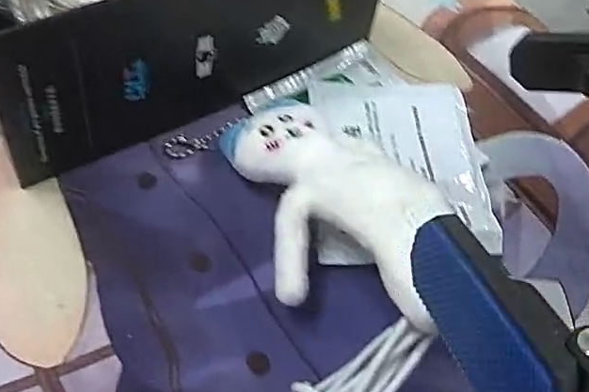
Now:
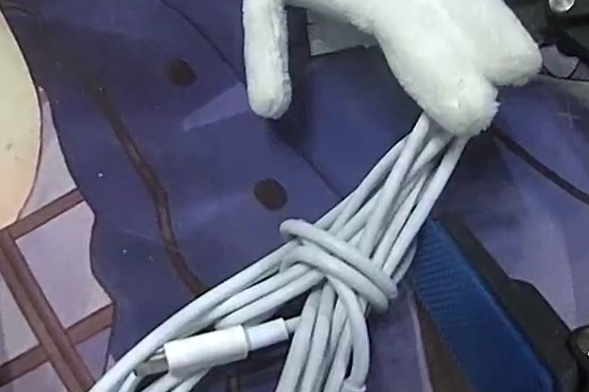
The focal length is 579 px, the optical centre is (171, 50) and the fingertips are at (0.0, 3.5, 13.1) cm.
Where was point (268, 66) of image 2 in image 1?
[292, 266]
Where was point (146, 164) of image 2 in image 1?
[165, 331]
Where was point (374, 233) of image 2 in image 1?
out of view
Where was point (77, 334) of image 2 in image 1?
out of view
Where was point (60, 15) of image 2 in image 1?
[110, 202]
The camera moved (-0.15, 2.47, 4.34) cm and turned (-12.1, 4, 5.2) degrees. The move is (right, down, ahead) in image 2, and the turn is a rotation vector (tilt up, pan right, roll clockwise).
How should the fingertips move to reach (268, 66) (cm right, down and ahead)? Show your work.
Same point in image 1: (292, 266)
Lens distortion: too large to triangulate
Depth by eye ~ 13.0 cm
Right of the camera = (x - centre x) * depth / focal length = (268 - 171) * 13.0 / 579 = 2.2 cm
Down from the camera = (y - centre y) * depth / focal length = (66 - 50) * 13.0 / 579 = 0.4 cm
Offset = (right, down, depth) - fingertips = (2.2, 0.4, 13.0) - (0.0, 3.5, 13.1) = (2.2, -3.1, -0.1) cm
Would closing now pinch that exact spot? no
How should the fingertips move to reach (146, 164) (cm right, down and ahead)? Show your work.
Same point in image 1: (165, 331)
Lens distortion: too large to triangulate
Depth by eye ~ 14.0 cm
Right of the camera = (x - centre x) * depth / focal length = (146 - 171) * 14.0 / 579 = -0.6 cm
Down from the camera = (y - centre y) * depth / focal length = (164 - 50) * 14.0 / 579 = 2.8 cm
Offset = (right, down, depth) - fingertips = (-0.6, 2.8, 14.0) - (0.0, 3.5, 13.1) = (-0.6, -0.7, 0.9) cm
Would closing now pinch that exact spot? maybe
